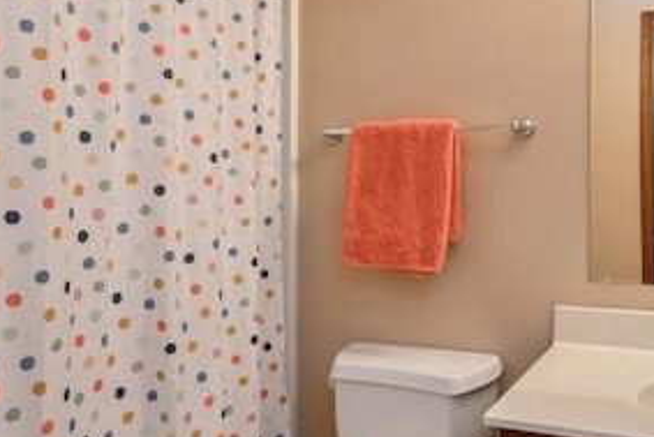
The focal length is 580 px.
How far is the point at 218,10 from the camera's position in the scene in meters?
1.72

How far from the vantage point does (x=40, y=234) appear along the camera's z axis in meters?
1.37

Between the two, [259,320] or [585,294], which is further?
[259,320]

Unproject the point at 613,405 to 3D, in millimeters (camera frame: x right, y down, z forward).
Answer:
(551, 364, 1043)

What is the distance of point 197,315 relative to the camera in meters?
1.68

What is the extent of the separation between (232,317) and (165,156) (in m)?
0.49

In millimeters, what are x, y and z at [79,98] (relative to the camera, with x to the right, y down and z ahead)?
(-501, -268, 1453)

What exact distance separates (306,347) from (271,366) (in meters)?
0.11

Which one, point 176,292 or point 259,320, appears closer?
point 176,292

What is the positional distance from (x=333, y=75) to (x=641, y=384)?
128cm

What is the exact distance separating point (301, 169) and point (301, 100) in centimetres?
23

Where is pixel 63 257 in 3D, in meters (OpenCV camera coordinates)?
(-0.51, 0.07, 1.43)

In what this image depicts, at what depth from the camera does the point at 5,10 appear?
1.31 metres

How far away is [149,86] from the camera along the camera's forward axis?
157 cm

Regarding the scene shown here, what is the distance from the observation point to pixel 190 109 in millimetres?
1652

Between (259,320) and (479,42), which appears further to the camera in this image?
(259,320)

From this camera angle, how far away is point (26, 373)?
1.37 meters

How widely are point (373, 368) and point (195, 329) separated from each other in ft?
1.53

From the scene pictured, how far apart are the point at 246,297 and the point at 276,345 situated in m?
0.24

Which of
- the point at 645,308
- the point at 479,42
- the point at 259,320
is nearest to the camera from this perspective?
the point at 645,308

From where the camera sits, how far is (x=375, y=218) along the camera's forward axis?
172 centimetres

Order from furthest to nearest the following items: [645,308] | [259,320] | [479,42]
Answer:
[259,320], [479,42], [645,308]

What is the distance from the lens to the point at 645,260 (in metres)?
1.36
